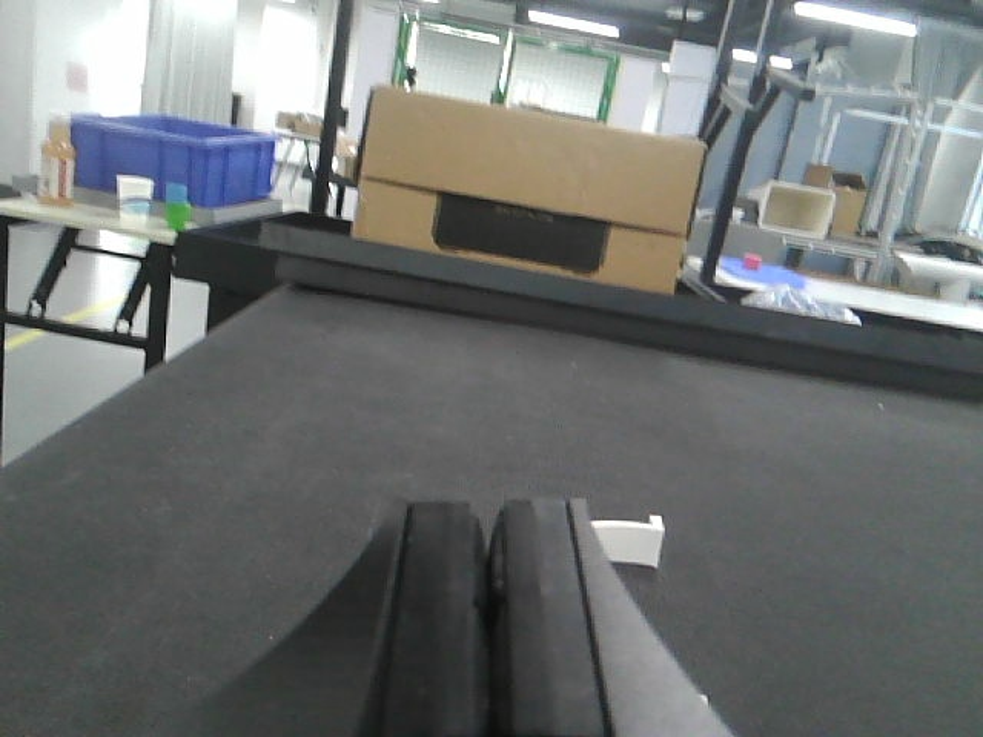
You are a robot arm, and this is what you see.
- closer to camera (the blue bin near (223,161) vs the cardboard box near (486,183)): cardboard box
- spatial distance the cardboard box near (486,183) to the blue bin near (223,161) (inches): 35.1
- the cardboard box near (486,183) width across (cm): 21.3
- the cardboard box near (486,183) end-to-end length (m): 0.464
